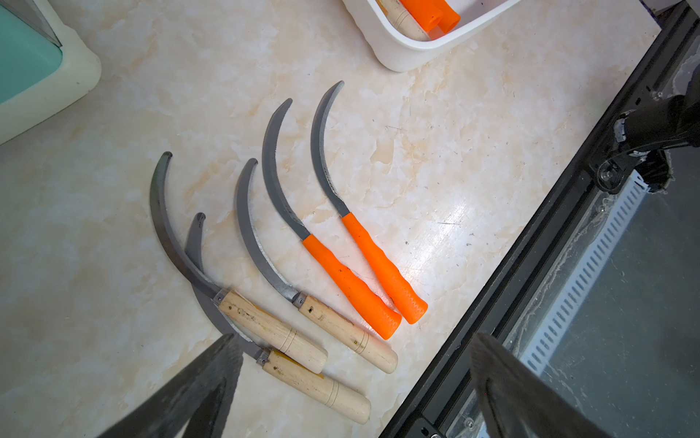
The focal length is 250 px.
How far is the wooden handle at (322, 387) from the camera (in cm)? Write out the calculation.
Real size ≈ 12.3 cm
Endpoints: (268, 358), (369, 414)
Size in the image = sqrt((369 - 268)^2 + (414 - 358)^2) = 115 px
Depth = focal length * real size / size in the image = 250 * 12.3 / 115 = 26.7 cm
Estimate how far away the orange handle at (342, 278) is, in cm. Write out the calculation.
Real size ≈ 14.3 cm
Endpoints: (303, 240), (395, 330)
Size in the image = sqrt((395 - 303)^2 + (330 - 240)^2) = 129 px
Depth = focal length * real size / size in the image = 250 * 14.3 / 129 = 27.7 cm
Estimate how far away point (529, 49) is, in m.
0.38
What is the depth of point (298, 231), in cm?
29.0
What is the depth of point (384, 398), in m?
0.29
